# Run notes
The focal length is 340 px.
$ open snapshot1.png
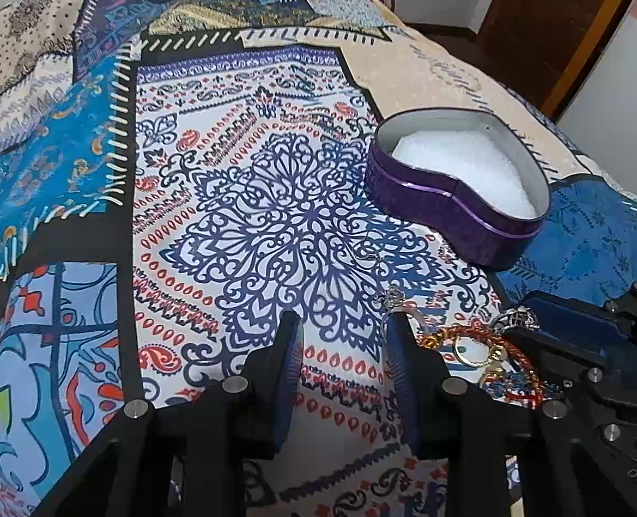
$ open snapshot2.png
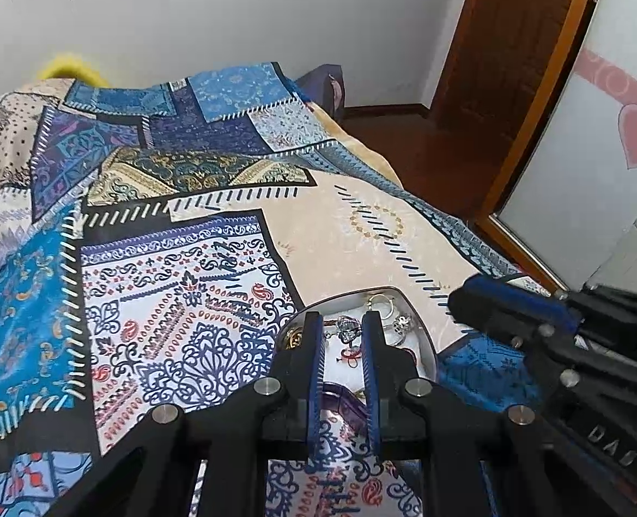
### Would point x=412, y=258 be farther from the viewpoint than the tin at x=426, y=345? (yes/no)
yes

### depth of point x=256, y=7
approx. 43.3 inches

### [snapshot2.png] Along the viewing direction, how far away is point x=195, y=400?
approx. 7.4 inches

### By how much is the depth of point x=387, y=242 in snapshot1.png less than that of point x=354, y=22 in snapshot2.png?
47.4 inches

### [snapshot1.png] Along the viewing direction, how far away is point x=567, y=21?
approx. 40.0 inches

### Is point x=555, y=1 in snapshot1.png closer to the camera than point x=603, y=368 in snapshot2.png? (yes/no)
no

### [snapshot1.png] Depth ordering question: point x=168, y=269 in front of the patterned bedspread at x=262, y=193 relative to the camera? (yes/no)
yes

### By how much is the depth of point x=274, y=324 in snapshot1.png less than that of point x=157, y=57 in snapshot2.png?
36.5 inches

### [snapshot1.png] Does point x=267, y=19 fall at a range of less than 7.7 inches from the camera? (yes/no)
no

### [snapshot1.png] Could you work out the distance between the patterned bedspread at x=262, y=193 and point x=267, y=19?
approx. 7.8 inches

